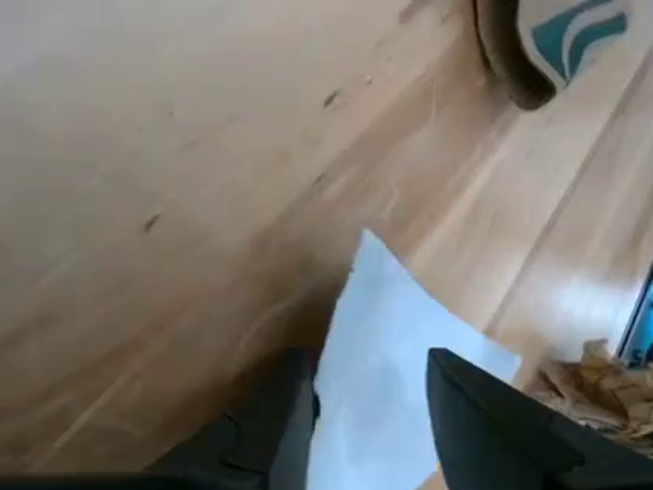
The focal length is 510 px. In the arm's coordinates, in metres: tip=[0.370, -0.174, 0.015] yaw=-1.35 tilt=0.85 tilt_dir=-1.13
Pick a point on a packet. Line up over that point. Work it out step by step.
Packet: at (394, 335)
Where the gripper would land: (345, 364)
Error right in the picture ≈ 0.015 m
Error up in the picture ≈ 0.004 m
Picture right, in the arm's axes = (cos(yaw), sin(yaw)) = (cos(-1.35), sin(-1.35)) = (0.219, -0.976)
Picture up, in the arm's axes = (-sin(yaw), cos(yaw)) = (0.976, 0.219)
Move = error right * picture right + error up * picture up = 0.015 * (0.219, -0.976) + 0.004 * (0.976, 0.219) = (0.007, -0.014) m
New position = tip + move = (0.370, -0.174) + (0.007, -0.014) = (0.377, -0.188) m
Distance to move = sqrt(0.007^2 + (-0.014)^2) = 0.016 m
Already lined up (within 0.02 m)? 0.016 < 0.02, so yes
